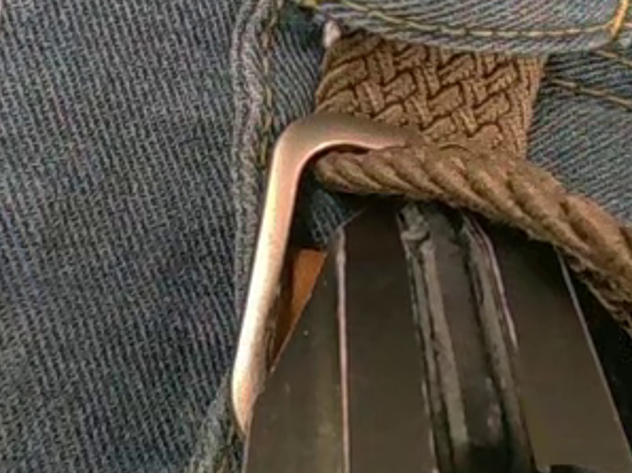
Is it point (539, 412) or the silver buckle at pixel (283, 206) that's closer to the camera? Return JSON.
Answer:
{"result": "point (539, 412)"}
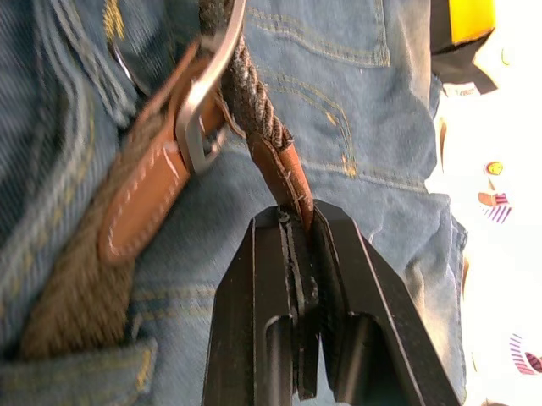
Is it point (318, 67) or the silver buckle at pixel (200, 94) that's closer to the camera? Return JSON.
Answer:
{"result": "silver buckle at pixel (200, 94)"}
